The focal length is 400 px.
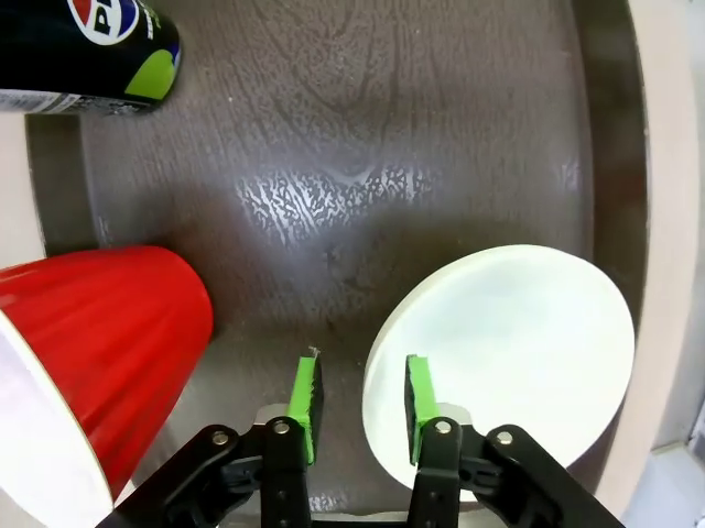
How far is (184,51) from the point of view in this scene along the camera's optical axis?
0.486ft

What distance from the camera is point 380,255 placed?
0.175 m

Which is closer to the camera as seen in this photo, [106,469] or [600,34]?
[106,469]

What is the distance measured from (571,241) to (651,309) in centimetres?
8.0

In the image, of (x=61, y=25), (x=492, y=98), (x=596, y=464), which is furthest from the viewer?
(x=596, y=464)

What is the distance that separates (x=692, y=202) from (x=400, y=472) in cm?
21.4

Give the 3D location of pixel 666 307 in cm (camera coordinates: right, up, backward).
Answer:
(18.6, -2.1, -18.9)

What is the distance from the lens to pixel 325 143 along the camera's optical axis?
16.1 cm

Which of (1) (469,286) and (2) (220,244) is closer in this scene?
(1) (469,286)

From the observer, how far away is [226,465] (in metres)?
0.087

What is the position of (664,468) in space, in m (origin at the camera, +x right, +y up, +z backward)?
(1.354, -0.863, -1.232)

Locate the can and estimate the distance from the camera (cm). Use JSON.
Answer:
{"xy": [89, 56], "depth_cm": 9.0}

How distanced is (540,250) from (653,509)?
2011 mm

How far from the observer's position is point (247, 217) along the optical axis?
0.558 ft

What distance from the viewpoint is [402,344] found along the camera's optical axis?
13.2cm

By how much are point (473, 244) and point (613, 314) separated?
70 millimetres

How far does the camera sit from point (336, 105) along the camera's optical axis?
156 millimetres

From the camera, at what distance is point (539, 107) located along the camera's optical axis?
6.14 inches

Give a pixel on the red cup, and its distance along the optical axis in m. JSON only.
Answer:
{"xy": [105, 331], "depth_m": 0.094}
